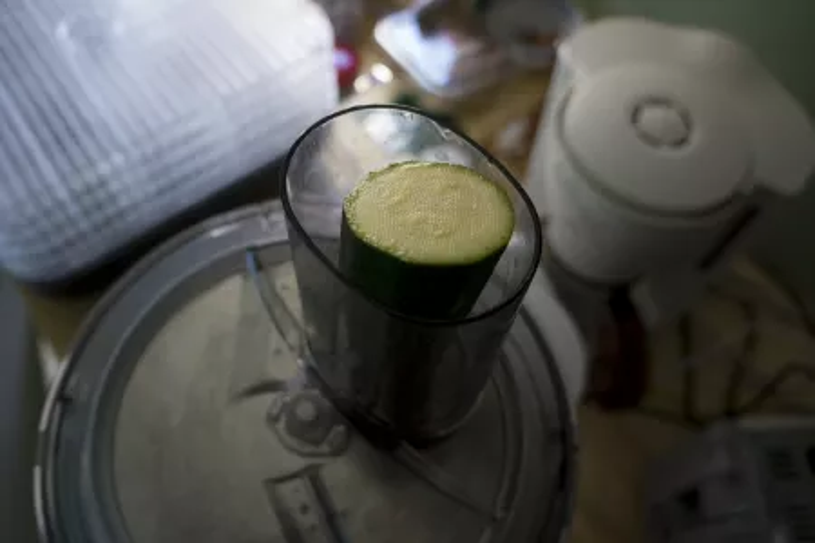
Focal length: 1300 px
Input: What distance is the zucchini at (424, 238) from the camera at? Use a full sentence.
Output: Seen from the camera, the zucchini at (424, 238) lies at a depth of 38.7 cm.
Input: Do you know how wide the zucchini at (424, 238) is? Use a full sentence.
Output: The physical width of the zucchini at (424, 238) comes out to 5.3 cm.
